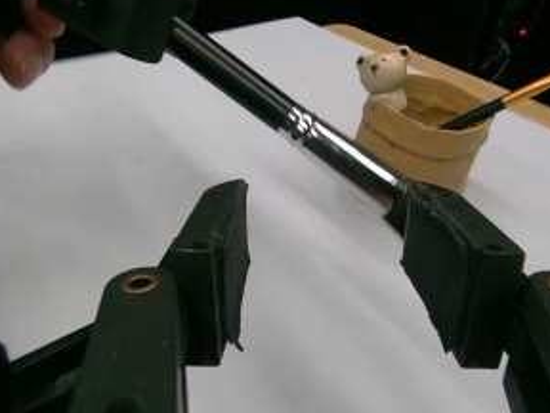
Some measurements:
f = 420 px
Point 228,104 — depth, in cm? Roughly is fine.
40
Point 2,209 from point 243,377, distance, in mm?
197
